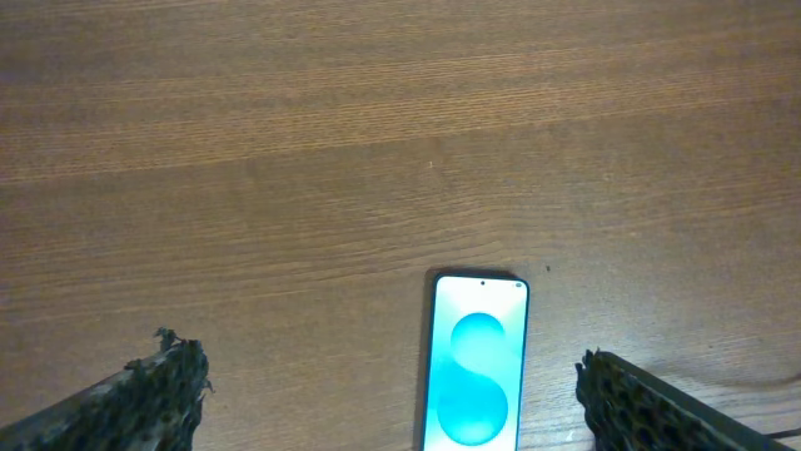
forward gap from the fingertips along the gripper's pointing direction to the phone at (479, 317):
0.183 m
hand lateral shift for the phone at (479, 317):
Right 0.062 m
